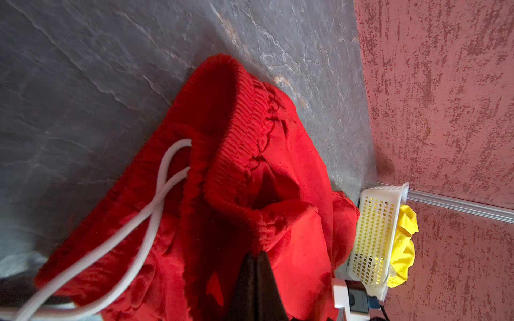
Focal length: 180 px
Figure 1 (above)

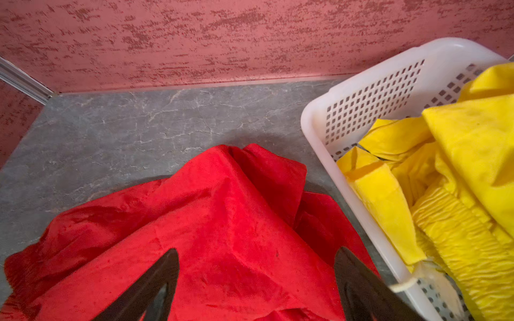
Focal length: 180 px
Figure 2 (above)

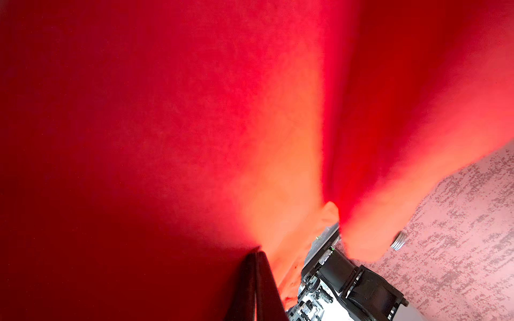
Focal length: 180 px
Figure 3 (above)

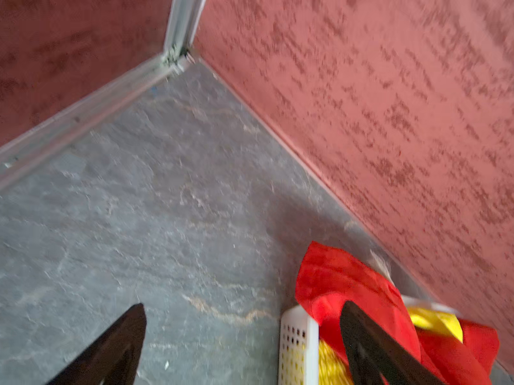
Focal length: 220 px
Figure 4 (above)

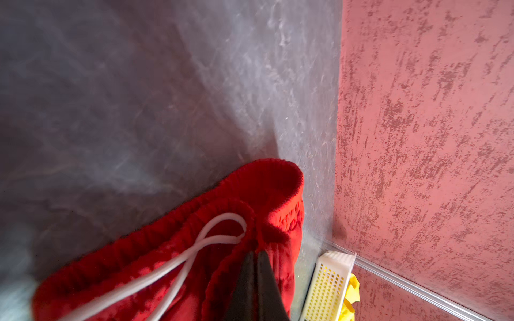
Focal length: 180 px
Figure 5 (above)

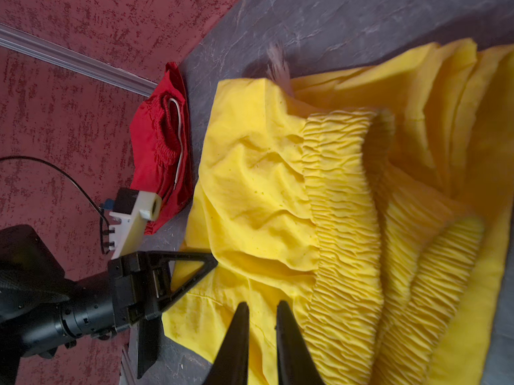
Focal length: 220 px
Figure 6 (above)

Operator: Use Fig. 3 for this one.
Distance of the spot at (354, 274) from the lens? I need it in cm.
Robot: Approximately 36.6 cm.
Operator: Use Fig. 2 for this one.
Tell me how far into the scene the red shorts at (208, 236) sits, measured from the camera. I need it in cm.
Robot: The red shorts at (208, 236) sits about 24.1 cm away.
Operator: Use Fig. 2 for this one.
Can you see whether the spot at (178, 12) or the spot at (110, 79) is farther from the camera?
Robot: The spot at (110, 79) is farther.
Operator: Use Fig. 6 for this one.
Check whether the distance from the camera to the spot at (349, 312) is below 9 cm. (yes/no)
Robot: No.
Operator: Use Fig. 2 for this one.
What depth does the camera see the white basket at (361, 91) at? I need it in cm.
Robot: Around 26.2 cm.
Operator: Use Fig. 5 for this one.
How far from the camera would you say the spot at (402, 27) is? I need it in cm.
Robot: The spot at (402, 27) sits about 29.5 cm away.
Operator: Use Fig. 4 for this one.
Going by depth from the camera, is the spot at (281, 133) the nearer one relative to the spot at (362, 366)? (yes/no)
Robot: No.
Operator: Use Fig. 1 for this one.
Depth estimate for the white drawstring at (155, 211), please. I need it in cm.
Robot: Roughly 11.2 cm.
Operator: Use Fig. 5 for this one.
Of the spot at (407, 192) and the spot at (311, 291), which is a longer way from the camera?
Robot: The spot at (311, 291).
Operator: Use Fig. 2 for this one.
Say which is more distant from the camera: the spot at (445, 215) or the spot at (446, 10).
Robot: the spot at (446, 10)
